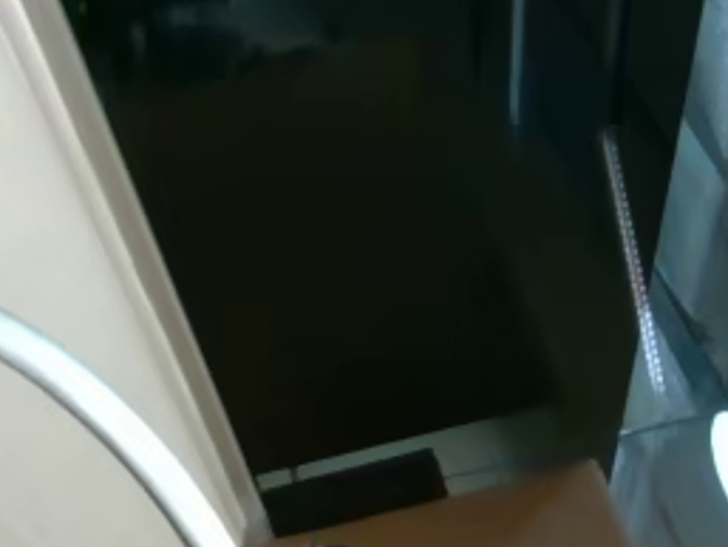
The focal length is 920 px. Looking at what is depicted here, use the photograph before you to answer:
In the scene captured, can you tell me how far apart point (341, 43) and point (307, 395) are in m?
0.434

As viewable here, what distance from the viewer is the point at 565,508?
3.433 ft

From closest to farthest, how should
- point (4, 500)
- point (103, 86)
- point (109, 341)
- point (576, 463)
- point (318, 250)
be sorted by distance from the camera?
point (103, 86), point (109, 341), point (318, 250), point (4, 500), point (576, 463)

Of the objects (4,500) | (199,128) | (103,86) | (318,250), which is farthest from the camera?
(4,500)

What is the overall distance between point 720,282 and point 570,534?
2378 millimetres

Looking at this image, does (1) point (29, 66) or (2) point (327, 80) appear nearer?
(1) point (29, 66)

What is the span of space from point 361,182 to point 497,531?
475mm

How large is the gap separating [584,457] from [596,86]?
1.837 ft

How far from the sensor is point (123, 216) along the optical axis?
674 millimetres

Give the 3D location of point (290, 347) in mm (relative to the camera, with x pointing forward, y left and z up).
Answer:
(910, 75, -73)

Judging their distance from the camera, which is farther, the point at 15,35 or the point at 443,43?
the point at 443,43

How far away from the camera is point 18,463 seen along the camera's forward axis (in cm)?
83.8

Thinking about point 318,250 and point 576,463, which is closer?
point 318,250

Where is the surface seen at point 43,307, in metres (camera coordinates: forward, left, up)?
(0.696, 0.250, -0.026)

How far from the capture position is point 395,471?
110.7 centimetres

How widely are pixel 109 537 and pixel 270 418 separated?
22.0cm

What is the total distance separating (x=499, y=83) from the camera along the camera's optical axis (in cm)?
72.3

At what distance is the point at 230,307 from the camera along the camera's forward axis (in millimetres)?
841

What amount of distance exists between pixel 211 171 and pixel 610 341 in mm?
525

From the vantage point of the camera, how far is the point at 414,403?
1.043 meters

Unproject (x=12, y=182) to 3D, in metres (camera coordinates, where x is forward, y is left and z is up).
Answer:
(0.602, 0.237, 0.061)

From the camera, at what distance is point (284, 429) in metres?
1.014

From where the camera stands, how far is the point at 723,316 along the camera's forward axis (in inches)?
128.32
